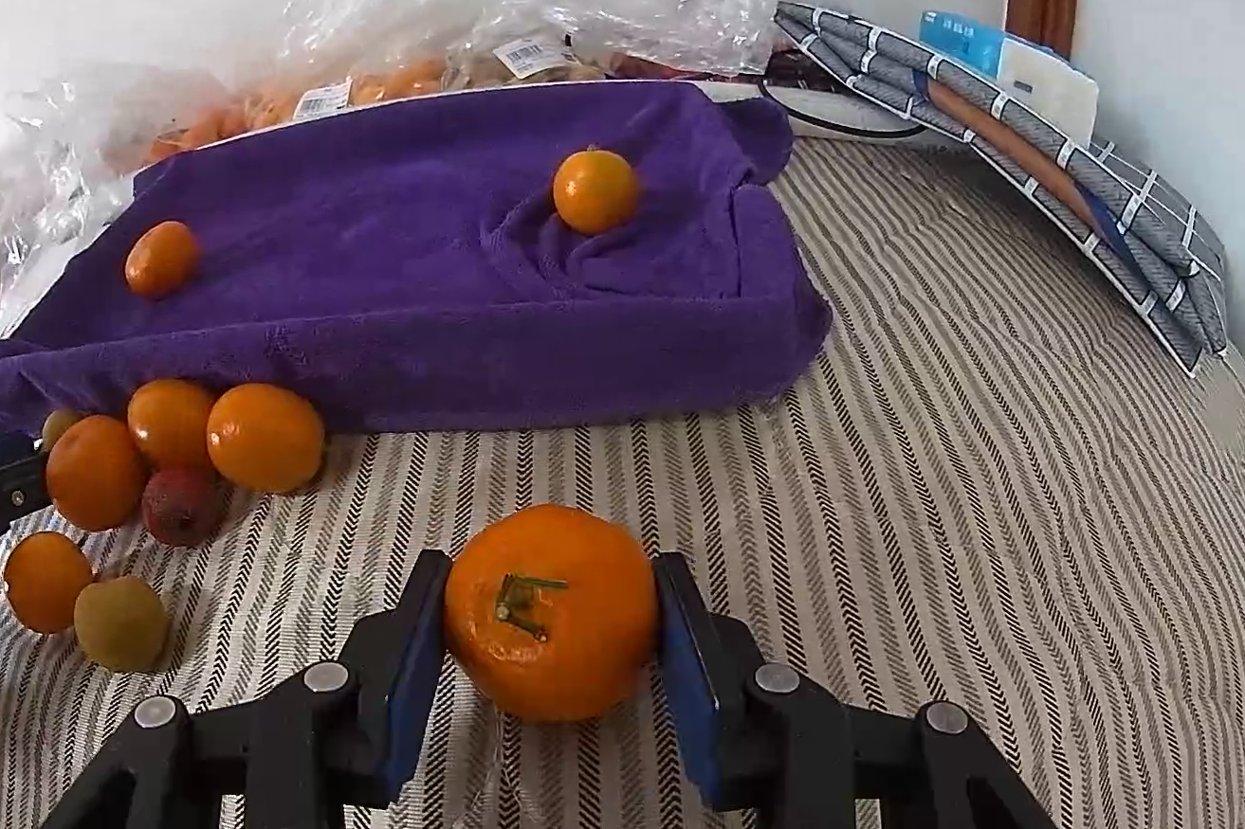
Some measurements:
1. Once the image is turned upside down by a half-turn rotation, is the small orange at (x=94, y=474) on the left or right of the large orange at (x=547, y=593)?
right
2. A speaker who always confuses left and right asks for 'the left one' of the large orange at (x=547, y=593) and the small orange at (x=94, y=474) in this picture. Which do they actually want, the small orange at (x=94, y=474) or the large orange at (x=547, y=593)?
the large orange
